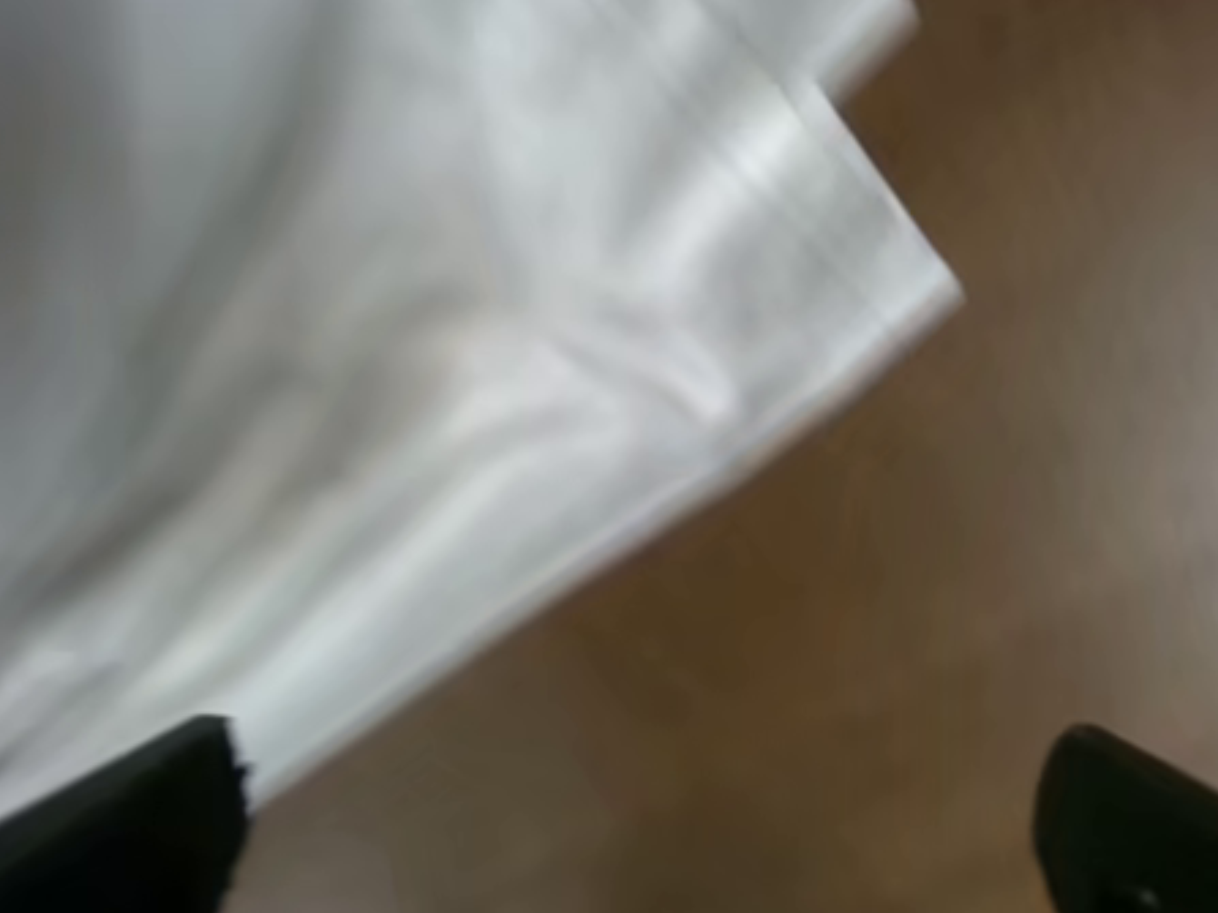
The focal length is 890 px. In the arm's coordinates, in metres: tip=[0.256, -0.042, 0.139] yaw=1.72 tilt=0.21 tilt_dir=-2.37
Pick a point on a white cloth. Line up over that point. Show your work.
White cloth: at (331, 268)
Spot straight below the gripper: (713, 427)
Error right in the picture ≈ -0.109 m
Error up in the picture ≈ 0.042 m
Picture right, in the arm's axes = (cos(yaw), sin(yaw)) = (cos(1.72), sin(1.72)) = (-0.149, 0.989)
Picture up, in the arm's axes = (-sin(yaw), cos(yaw)) = (-0.989, -0.149)
Move = error right × picture right + error up × picture up = -0.109 × (-0.149, 0.989) + 0.042 × (-0.989, -0.149) = (-0.025, -0.114) m
Goal = tip + move = (0.256, -0.042) + (-0.025, -0.114) = (0.231, -0.156) m
Length of the move = √((-0.025)² + (-0.114)²) = 0.117 m
Already lined up (within 0.02 m)? 0.117 ≥ 0.02, so no
